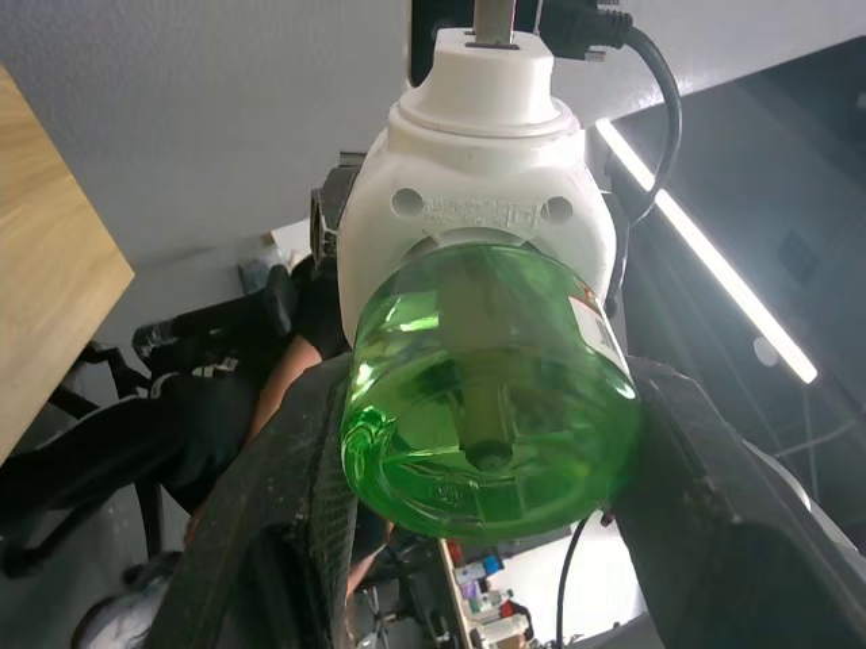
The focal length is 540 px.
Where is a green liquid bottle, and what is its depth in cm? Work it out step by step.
Position in the image: (491, 415)
Edges: (352, 372), (638, 417)
Span in pixels = √((638 - 352)² + (417 - 372)²) = 290 px
Real span ≈ 3.9 cm
Depth = focal length × real span / span in pixels = 540 × 3.9 / 290 = 7.3 cm
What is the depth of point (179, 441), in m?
0.86
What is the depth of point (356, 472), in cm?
7.1
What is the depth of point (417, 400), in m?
0.07
